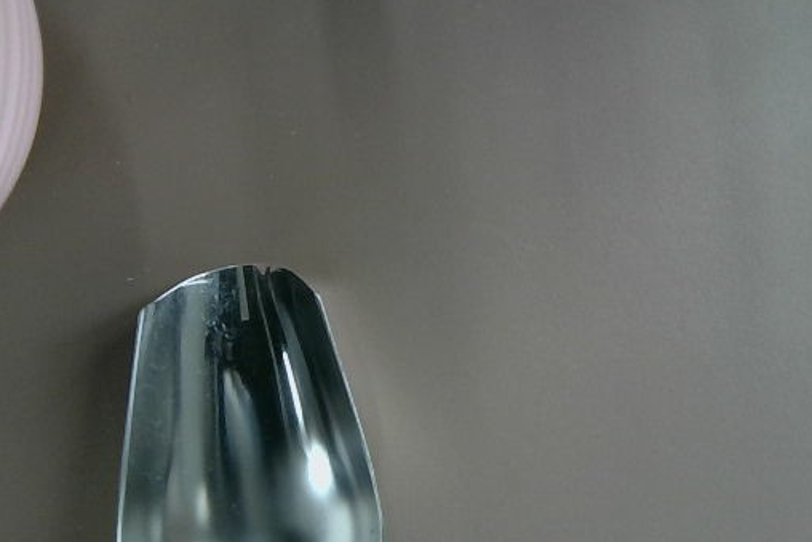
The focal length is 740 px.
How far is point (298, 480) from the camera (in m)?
0.284
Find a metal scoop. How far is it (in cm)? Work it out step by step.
Location: (250, 488)
Edge pixels: (122, 456), (370, 456)
Span in pixels = 370 - 122 = 248 px
Actual span ≈ 9.3 cm
Distance = focal length · actual span / span in pixels = 740 · 9.3 / 248 = 27.8 cm
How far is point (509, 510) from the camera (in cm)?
30.6
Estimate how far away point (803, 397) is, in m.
0.301
